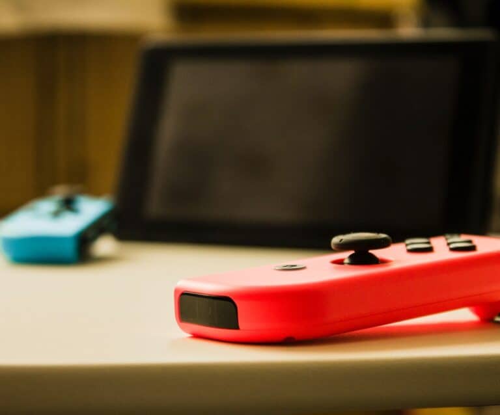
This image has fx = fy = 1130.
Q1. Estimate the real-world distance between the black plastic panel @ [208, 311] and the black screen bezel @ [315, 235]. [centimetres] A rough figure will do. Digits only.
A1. 14

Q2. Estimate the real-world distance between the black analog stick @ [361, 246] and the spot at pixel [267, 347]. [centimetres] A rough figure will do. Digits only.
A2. 4

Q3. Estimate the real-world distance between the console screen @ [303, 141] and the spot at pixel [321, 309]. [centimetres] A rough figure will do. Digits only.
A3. 16

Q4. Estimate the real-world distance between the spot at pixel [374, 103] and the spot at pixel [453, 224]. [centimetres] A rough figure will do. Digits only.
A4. 6

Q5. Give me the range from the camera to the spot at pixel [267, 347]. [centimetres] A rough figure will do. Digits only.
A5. 32

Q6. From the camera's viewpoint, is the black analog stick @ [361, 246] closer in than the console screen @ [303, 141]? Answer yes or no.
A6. Yes

